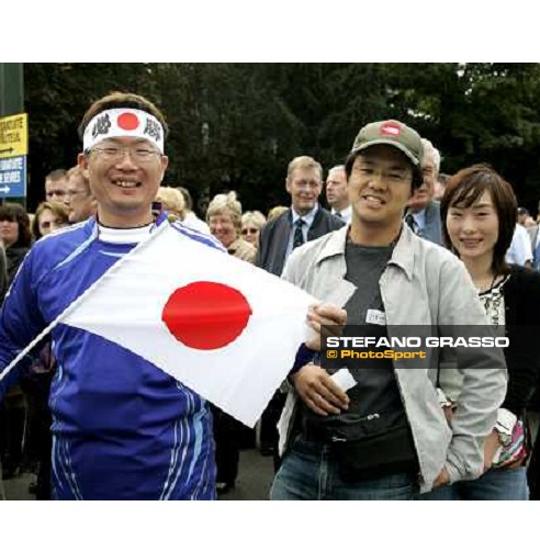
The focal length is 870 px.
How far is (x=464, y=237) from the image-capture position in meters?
2.70

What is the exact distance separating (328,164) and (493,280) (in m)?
3.81

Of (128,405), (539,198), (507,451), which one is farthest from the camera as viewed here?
(539,198)

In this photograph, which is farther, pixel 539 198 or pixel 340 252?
pixel 539 198

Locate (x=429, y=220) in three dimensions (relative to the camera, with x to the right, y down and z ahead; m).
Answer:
(0.68, -0.21, 3.74)

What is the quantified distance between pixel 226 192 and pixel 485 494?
3.25m

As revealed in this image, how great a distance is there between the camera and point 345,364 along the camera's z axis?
92.5 inches

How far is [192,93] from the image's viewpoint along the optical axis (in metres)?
4.56

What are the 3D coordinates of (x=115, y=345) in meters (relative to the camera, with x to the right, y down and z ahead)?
(-0.40, 0.19, 2.22)

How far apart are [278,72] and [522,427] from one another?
252 cm

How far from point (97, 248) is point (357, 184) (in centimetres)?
72

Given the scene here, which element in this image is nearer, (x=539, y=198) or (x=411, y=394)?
(x=411, y=394)

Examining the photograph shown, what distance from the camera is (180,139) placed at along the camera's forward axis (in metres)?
4.73

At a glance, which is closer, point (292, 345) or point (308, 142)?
point (292, 345)

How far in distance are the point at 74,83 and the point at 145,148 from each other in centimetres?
473

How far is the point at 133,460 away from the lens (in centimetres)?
219

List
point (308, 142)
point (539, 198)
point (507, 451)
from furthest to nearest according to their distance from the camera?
point (539, 198) → point (308, 142) → point (507, 451)

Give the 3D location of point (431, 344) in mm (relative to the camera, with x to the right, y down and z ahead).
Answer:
(430, 197, 2316)

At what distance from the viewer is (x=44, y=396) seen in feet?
14.3

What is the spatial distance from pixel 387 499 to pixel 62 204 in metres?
3.20

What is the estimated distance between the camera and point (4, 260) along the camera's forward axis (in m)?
4.26

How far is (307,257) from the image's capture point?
250cm

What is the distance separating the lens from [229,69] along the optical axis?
379 cm
